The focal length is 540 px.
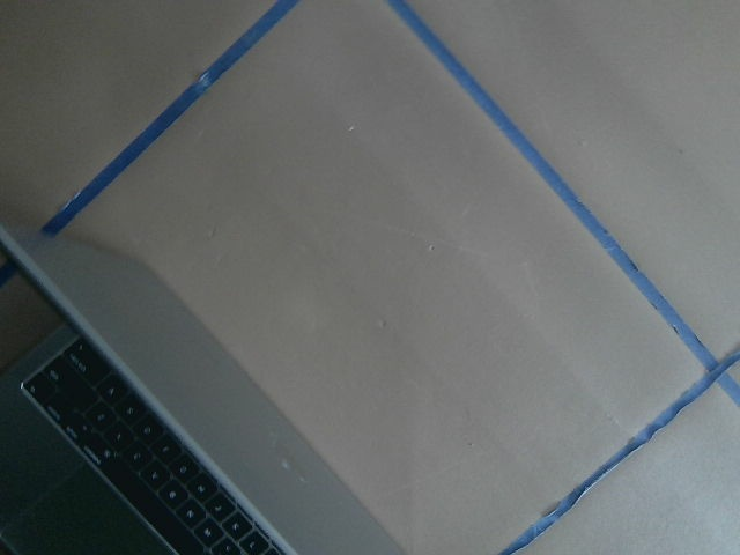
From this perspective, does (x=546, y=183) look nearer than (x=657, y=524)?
Yes

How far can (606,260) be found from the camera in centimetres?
38.6

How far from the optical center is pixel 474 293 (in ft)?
1.262

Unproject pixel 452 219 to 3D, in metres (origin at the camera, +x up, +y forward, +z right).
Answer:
(0.043, 0.379, 0.058)

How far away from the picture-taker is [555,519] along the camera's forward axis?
15.84 inches

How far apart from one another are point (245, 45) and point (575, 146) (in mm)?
238

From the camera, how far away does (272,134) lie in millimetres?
370

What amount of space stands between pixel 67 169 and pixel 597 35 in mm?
376

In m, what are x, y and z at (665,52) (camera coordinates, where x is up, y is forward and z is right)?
(0.159, 0.374, 0.206)

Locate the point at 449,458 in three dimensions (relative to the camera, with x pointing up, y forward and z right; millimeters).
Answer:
(-131, 396, 58)

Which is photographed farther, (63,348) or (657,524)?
(657,524)

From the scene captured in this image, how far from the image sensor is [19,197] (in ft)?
1.208

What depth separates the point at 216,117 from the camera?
36.8cm

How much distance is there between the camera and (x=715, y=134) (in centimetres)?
38.0

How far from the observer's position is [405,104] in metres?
0.371

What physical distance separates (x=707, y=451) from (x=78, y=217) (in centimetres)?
48.7

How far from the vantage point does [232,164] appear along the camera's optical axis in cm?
37.1

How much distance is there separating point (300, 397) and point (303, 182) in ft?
0.503

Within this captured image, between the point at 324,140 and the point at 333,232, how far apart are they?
6.4 centimetres

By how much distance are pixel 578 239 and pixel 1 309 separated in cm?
41.0

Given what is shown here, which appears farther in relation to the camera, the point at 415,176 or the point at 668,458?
the point at 668,458
